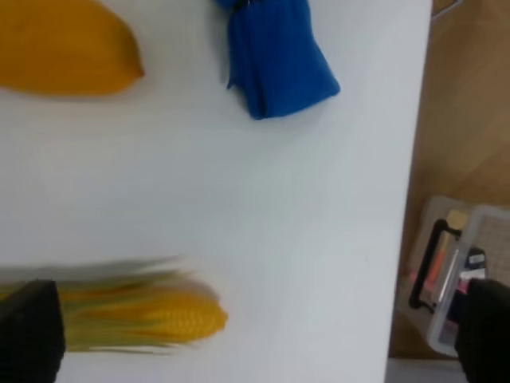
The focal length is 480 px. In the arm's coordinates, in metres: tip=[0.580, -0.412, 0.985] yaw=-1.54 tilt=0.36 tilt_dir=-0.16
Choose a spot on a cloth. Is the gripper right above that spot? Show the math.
Cloth: at (280, 69)
Going straight down, the gripper lands at: (235, 223)
Error right in the image ≈ 0.026 m
Error up in the image ≈ 0.099 m
Image right, in the arm's axes = (cos(yaw), sin(yaw)) = (cos(-1.54), sin(-1.54)) = (0.031, -1.000)
Image up, in the arm's axes = (-sin(yaw), cos(yaw)) = (1.000, 0.031)
Move = error right * image right + error up * image up = 0.026 * (0.031, -1.000) + 0.099 * (1.000, 0.031) = (0.100, -0.023) m
New position = tip + move = (0.580, -0.412) + (0.100, -0.023) = (0.680, -0.435) m
Length of the move = sqrt(0.100^2 + (-0.023)^2) = 0.103 m
Lined up (within 0.02 m)? 0.103 >= 0.02, so no
